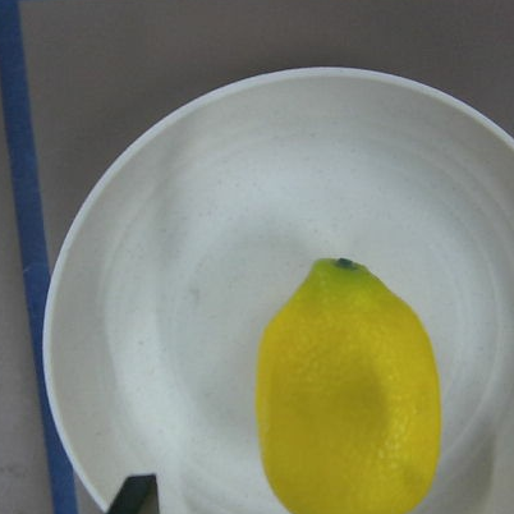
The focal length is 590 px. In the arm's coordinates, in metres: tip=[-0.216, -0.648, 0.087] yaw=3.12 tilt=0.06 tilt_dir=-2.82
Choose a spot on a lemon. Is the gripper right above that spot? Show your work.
Lemon: pixel (347, 389)
Going straight down, the gripper lands at: (328, 461)
Gap right in the image: about 0.006 m
Gap up in the image: about 0.022 m
Image right, in the arm's axes = (cos(yaw), sin(yaw)) = (cos(3.12), sin(3.12)) = (-1.000, 0.022)
Image up, in the arm's axes = (-sin(yaw), cos(yaw)) = (-0.022, -1.000)
Move = gap right * image right + gap up * image up = 0.006 * (-1.000, 0.022) + 0.022 * (-0.022, -1.000) = (-0.006, -0.022) m
New position = tip + move = (-0.216, -0.648) + (-0.006, -0.022) = (-0.222, -0.670) m
Distance to move = sqrt((-0.006)^2 + (-0.022)^2) = 0.023 m
Lined up (within 0.02 m)? 0.023 >= 0.02, so no
